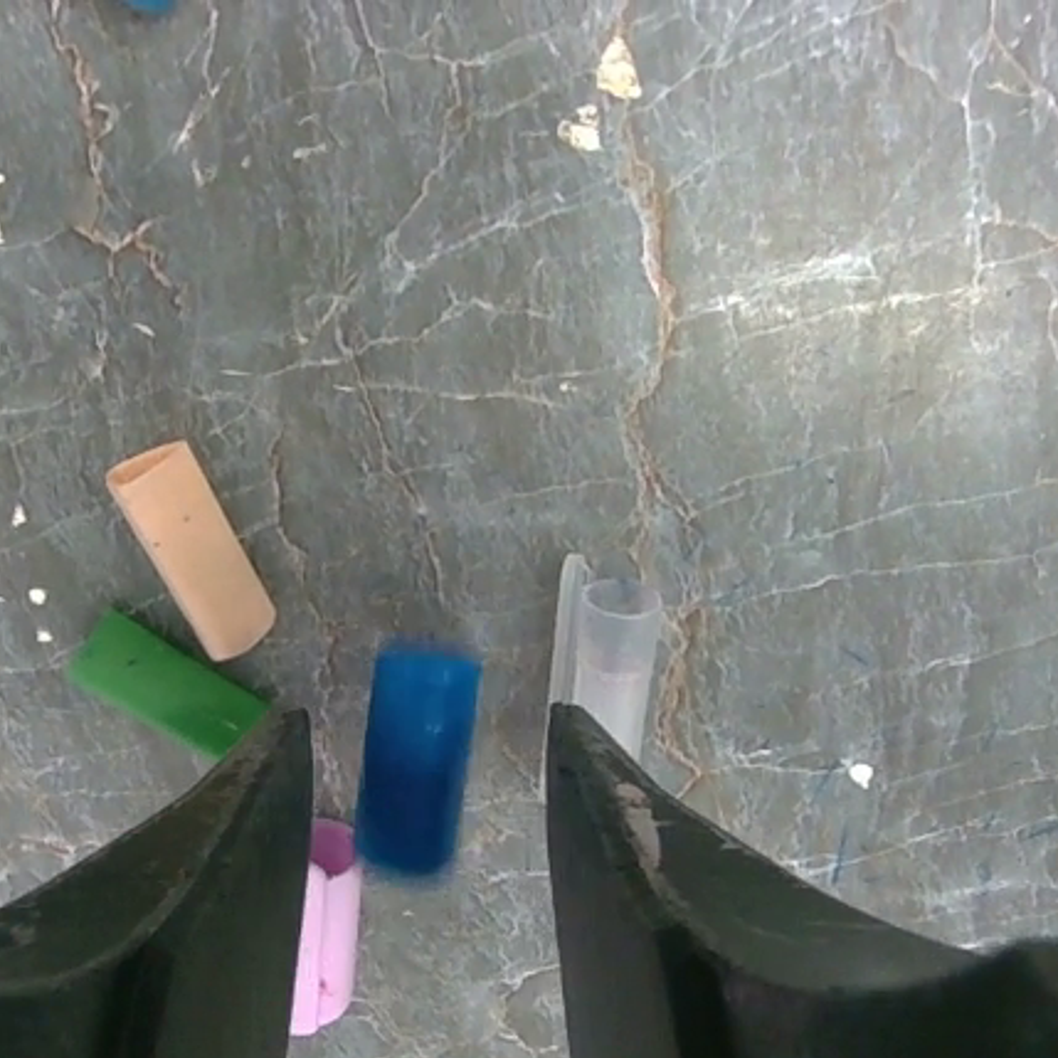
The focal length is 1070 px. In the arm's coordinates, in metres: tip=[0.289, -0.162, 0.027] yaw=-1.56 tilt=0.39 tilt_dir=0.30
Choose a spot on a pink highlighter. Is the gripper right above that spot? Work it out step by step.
Pink highlighter: at (326, 963)
Where the gripper would land: (433, 696)
Gap right in the picture ≈ -0.018 m
Gap up in the picture ≈ -0.053 m
Picture right, in the arm's axes = (cos(yaw), sin(yaw)) = (cos(-1.56), sin(-1.56)) = (0.011, -1.000)
Picture up, in the arm's axes = (-sin(yaw), cos(yaw)) = (1.000, 0.011)
Move = gap right * picture right + gap up * picture up = -0.018 * (0.011, -1.000) + (-0.053) * (1.000, 0.011) = (-0.053, 0.017) m
New position = tip + move = (0.289, -0.162) + (-0.053, 0.017) = (0.236, -0.145) m
Distance to move = sqrt((-0.053)^2 + 0.017^2) = 0.056 m
Lined up (within 0.02 m)? 0.056 >= 0.02, so no
